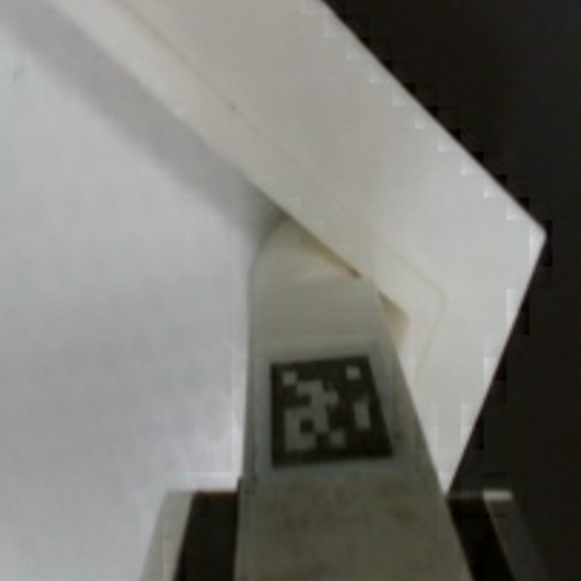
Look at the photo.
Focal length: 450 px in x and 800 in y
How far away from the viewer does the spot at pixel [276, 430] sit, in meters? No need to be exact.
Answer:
0.07 meters
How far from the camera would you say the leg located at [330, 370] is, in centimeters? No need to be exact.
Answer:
8 centimeters
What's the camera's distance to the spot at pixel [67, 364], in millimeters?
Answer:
142 millimeters
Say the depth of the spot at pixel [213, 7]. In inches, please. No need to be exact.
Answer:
4 inches
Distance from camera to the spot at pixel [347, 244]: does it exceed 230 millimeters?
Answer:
no
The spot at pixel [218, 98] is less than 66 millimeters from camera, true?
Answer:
no
